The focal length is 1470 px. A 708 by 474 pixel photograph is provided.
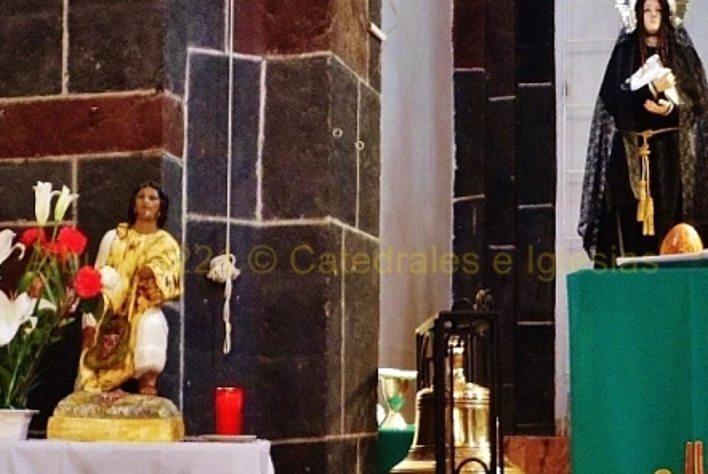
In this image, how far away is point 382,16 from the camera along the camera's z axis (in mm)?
5520

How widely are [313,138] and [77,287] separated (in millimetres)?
1165

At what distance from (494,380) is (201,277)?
950mm

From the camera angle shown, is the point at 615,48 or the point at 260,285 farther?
the point at 615,48

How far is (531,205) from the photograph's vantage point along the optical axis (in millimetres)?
7296

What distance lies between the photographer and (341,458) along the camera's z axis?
4.55 m

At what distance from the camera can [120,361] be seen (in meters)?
3.91

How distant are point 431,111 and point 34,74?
2775mm

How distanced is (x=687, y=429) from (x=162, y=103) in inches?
69.1

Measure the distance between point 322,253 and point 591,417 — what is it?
1.12 meters

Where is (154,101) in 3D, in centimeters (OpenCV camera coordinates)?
(-58, -40, 429)

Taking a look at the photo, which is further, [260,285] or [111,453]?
[260,285]

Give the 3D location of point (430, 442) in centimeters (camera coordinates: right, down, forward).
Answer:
(25, 67, 475)

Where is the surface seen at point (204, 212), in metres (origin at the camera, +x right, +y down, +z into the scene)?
(-0.46, -0.08, 4.53)

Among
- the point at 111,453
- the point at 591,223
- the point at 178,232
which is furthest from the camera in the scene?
the point at 591,223

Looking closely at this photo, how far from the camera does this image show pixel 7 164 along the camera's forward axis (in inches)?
173

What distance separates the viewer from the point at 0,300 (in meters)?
3.80

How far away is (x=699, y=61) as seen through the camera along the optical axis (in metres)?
6.63

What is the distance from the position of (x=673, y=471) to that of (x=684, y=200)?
2996 millimetres

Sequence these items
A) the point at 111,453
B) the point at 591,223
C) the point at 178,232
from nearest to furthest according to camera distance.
the point at 111,453 < the point at 178,232 < the point at 591,223

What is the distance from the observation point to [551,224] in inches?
287

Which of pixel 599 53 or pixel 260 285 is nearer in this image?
pixel 260 285

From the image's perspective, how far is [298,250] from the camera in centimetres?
457
